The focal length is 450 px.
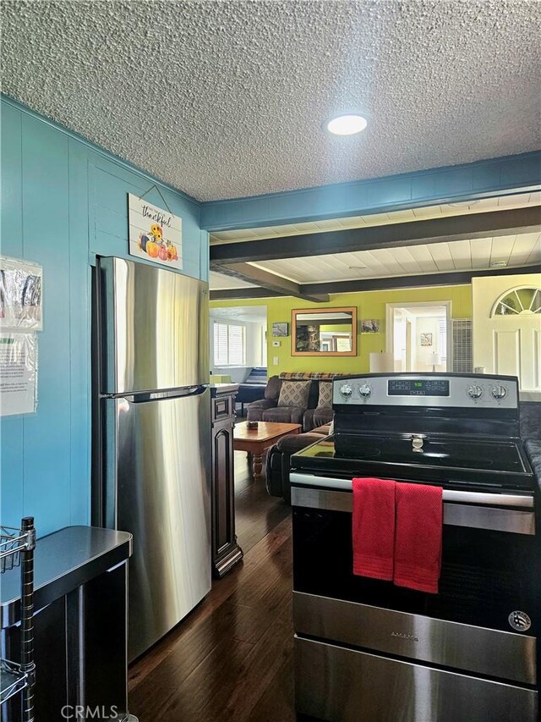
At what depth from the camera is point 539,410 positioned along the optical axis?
6.23 ft

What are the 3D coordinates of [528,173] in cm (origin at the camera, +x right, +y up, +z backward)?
(116, 85, -204)

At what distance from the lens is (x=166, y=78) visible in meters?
1.40

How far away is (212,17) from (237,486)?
4.17m

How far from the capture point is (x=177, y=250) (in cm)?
249

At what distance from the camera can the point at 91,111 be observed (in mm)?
1630

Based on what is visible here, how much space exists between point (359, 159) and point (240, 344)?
10.4 meters

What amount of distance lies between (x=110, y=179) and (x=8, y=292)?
0.77 meters

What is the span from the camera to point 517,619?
1.35 m

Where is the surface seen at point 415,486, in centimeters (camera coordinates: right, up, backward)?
(45, -39, -141)

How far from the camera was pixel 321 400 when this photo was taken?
23.3 ft

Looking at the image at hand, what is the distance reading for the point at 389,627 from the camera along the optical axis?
149 cm

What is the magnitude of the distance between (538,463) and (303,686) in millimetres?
1121

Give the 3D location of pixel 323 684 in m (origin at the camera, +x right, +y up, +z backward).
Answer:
(0.18, -1.12, -1.58)

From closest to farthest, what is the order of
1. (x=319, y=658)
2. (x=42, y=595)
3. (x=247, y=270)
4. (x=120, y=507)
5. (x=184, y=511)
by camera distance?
1. (x=42, y=595)
2. (x=319, y=658)
3. (x=120, y=507)
4. (x=184, y=511)
5. (x=247, y=270)

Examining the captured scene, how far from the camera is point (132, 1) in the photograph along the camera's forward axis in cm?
109

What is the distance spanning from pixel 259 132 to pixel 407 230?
187cm

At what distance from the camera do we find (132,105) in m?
1.58

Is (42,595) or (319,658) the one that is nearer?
(42,595)

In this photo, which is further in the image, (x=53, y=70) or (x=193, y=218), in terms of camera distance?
(x=193, y=218)

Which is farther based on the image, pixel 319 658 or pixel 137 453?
pixel 137 453

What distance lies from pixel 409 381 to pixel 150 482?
1221mm

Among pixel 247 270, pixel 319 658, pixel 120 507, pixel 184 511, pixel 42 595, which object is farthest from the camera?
pixel 247 270
